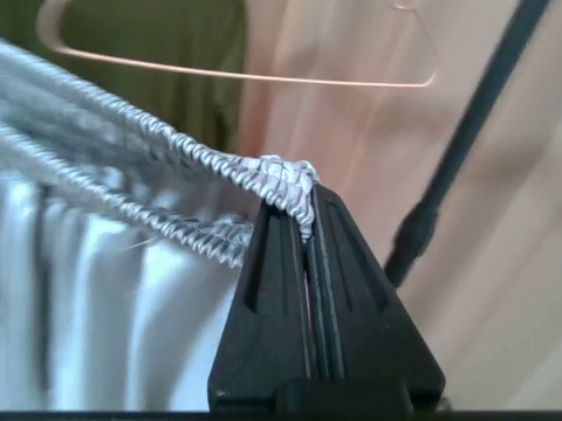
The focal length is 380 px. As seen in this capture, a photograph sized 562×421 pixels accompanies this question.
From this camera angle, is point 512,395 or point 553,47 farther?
point 512,395

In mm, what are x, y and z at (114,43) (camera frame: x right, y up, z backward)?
(-211, 211, -472)

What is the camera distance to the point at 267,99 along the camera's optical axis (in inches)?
25.16

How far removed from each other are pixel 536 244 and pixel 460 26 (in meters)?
0.35

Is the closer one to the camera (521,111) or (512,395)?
(521,111)

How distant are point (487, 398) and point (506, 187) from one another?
17.68 inches

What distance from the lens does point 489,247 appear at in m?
0.61

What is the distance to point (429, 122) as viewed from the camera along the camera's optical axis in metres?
0.56

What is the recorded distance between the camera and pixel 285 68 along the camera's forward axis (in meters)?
0.60

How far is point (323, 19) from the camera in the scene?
1.806 feet

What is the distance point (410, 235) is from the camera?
15.58 inches

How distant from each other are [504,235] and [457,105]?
0.22 metres

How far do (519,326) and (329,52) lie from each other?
1.840ft

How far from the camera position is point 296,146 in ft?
2.15

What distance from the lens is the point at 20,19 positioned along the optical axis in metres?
0.40

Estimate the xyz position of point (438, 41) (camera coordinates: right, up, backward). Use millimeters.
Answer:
(213, 229, -513)

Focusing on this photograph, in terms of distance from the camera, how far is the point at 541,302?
623 mm

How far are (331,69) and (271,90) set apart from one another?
0.11 m

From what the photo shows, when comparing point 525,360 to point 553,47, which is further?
point 525,360

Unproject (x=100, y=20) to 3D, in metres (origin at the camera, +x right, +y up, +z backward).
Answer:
(-0.219, 0.231, -0.451)

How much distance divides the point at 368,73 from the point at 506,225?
0.32 metres
